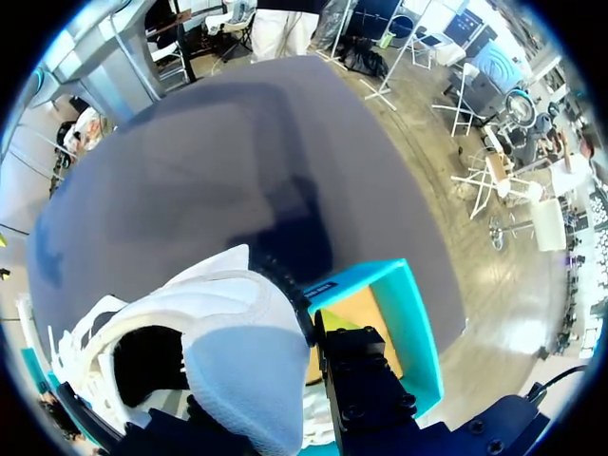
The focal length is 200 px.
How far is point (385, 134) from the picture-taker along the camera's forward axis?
1.444 ft

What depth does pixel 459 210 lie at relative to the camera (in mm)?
1356

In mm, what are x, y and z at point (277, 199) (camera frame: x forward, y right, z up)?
(375, -46, 64)

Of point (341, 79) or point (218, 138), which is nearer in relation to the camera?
point (218, 138)

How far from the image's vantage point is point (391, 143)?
43.6cm

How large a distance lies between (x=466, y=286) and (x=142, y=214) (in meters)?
2.035

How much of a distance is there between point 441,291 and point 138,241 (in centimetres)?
69.4

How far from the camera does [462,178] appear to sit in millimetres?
1439

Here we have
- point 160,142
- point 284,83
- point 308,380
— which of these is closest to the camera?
point 308,380

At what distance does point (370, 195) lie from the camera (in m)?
0.399

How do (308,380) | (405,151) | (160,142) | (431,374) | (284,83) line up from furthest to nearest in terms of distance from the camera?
(405,151) → (284,83) → (160,142) → (308,380) → (431,374)

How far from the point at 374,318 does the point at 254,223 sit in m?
0.292

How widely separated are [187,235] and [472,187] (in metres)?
2.272

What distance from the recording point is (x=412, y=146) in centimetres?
140.5

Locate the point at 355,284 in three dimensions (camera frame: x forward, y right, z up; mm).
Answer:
(219, 61, -59)

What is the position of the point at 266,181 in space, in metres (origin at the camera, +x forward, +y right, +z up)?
(0.379, -0.070, 0.099)

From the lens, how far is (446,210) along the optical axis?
4.374 ft

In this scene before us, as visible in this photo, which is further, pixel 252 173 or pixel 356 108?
pixel 356 108

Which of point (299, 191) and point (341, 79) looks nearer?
point (299, 191)

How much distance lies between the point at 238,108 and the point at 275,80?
0.149 metres

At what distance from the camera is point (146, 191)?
34.5 cm

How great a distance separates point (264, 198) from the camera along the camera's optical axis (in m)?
0.372

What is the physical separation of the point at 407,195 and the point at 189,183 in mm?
477
